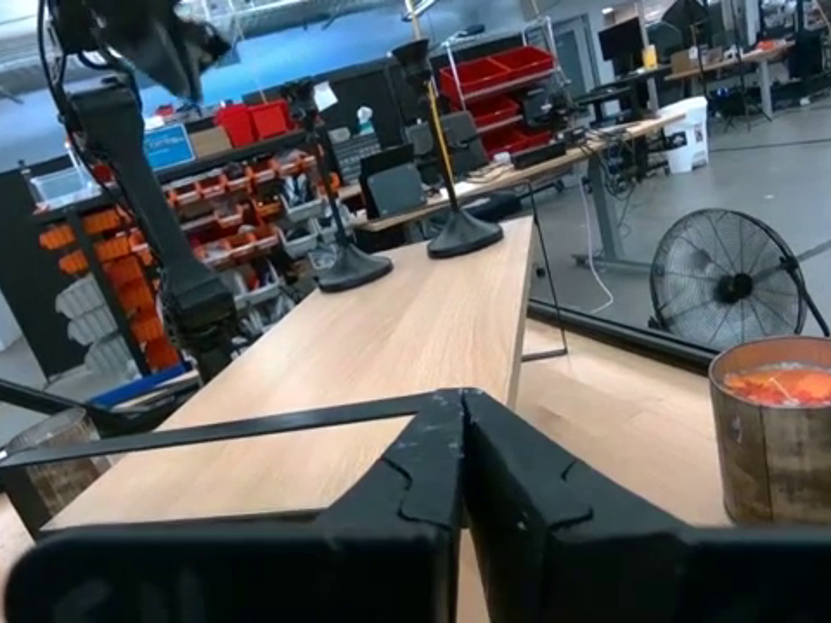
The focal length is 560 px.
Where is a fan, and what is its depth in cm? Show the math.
Location: (731, 296)
Edges: (651, 279), (802, 279)
Span in the image = 802 - 651 = 151 px
Actual span ~ 45.9 cm
Distance = focal length * actual span / span in the image = 560 * 45.9 / 151 = 170.2 cm
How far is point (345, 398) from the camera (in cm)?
28.2
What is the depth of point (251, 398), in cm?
32.1
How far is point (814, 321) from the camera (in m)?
1.958
